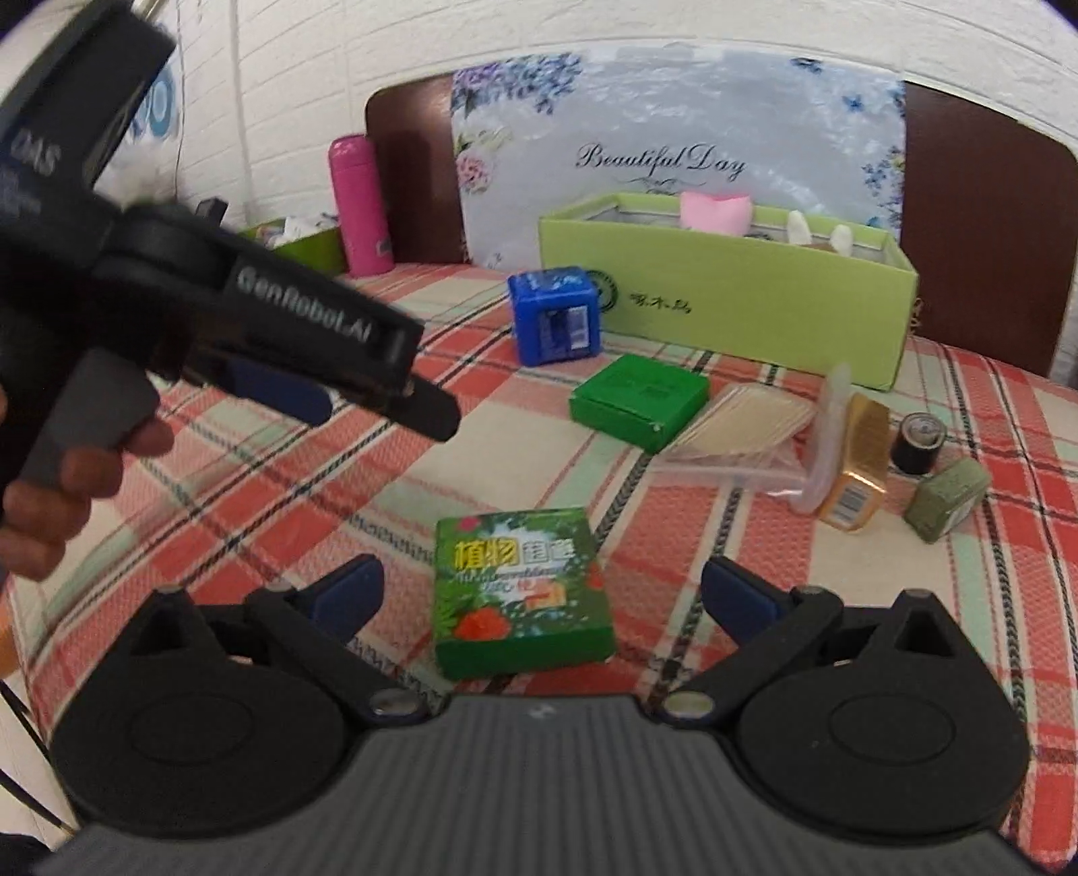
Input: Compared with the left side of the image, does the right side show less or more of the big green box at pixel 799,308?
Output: more
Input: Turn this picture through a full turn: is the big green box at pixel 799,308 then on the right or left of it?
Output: right
